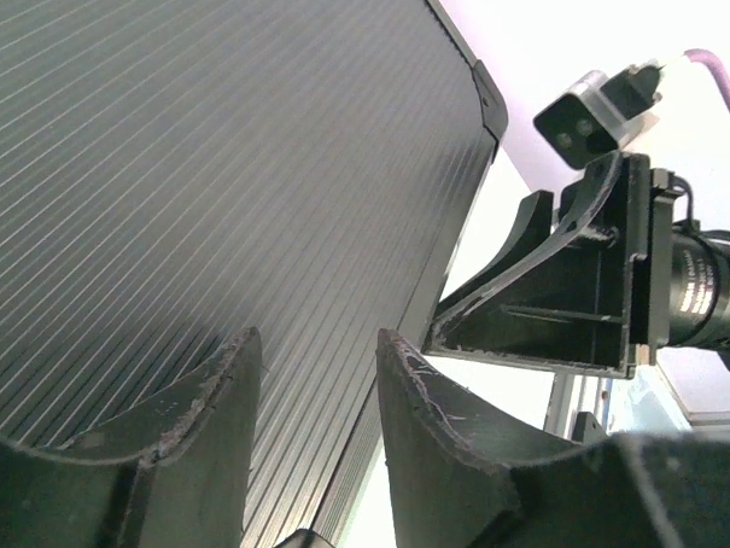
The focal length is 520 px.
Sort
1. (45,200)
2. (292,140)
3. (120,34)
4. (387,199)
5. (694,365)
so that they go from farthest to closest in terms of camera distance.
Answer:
1. (694,365)
2. (387,199)
3. (292,140)
4. (120,34)
5. (45,200)

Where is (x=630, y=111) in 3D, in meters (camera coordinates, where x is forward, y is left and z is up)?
(0.280, -0.137, 0.084)

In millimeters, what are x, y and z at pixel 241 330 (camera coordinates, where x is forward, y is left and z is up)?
(151, 37, -17)

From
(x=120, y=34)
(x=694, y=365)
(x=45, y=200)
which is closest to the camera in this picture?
(x=45, y=200)

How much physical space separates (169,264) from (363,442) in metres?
0.085

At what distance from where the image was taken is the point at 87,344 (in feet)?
0.381

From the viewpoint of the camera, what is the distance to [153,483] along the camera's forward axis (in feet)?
0.173

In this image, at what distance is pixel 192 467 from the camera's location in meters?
0.069

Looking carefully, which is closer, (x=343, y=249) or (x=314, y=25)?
(x=343, y=249)

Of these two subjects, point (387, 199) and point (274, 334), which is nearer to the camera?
point (274, 334)

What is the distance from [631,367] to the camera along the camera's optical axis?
24.3cm

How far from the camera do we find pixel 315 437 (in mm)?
156

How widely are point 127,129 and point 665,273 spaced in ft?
0.746

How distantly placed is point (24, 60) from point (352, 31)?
147mm

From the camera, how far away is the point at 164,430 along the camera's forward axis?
0.243 ft

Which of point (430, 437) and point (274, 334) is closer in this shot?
point (430, 437)

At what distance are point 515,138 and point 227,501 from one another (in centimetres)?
55.6

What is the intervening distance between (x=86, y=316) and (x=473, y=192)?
19.9 centimetres

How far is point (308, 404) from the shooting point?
6.18 inches

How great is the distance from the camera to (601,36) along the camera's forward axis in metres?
0.496

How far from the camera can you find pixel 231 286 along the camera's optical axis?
0.149m

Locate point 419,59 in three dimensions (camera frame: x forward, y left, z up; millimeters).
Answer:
(269, -27, 110)

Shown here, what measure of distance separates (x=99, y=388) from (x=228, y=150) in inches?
3.28
